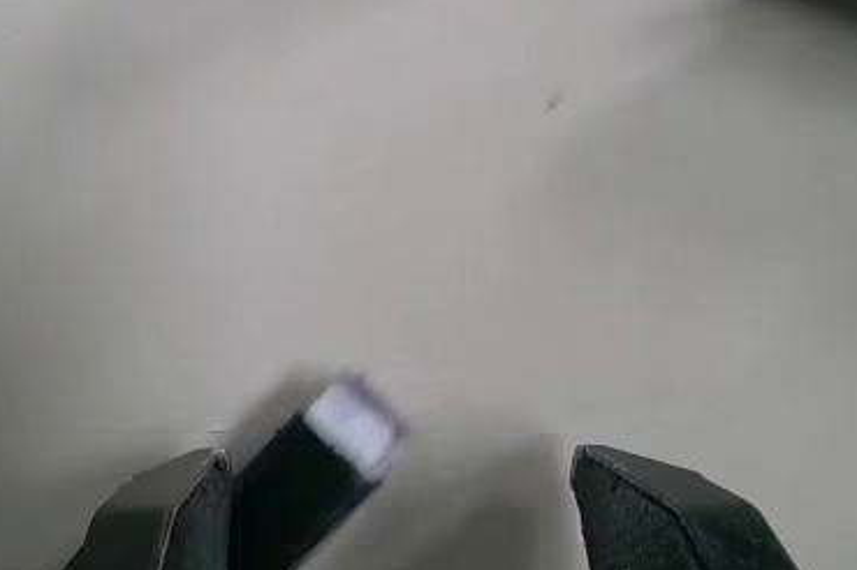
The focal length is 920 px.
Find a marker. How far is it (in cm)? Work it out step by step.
Position in the image: (306, 476)
Opposite edges: (252, 456), (329, 533)
Apparent size = √((329 - 252)² + (533 - 456)²) = 109 px
True size ≈ 1.4 cm
Distance = focal length · true size / apparent size = 920 · 1.4 / 109 = 11.8 cm
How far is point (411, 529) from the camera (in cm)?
10.9
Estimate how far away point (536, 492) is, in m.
0.11
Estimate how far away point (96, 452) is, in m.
0.12
